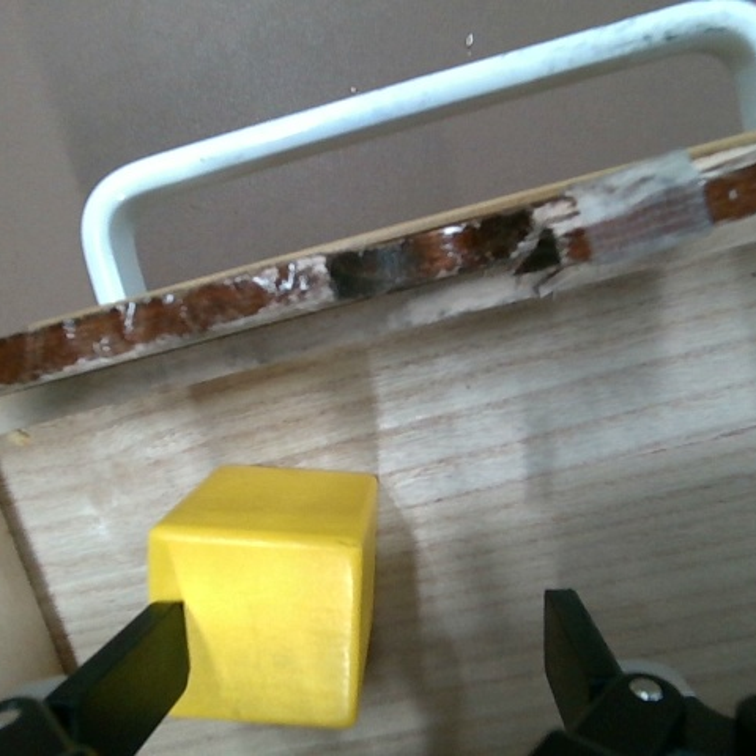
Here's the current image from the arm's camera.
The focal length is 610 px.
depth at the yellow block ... 6 in
